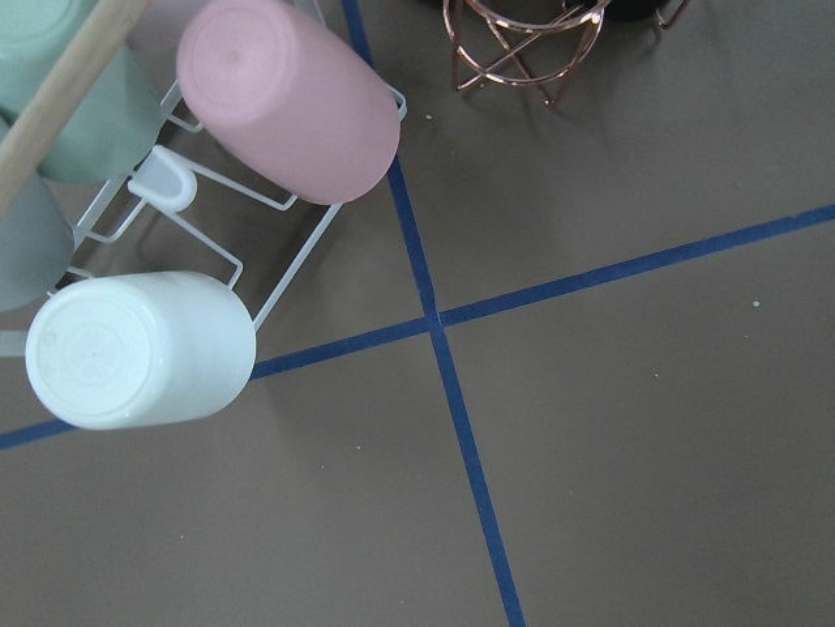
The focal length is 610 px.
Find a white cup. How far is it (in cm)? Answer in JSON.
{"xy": [154, 346], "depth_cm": 23.0}
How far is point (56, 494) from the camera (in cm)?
39.1
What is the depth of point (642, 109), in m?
0.383
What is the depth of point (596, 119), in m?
0.384
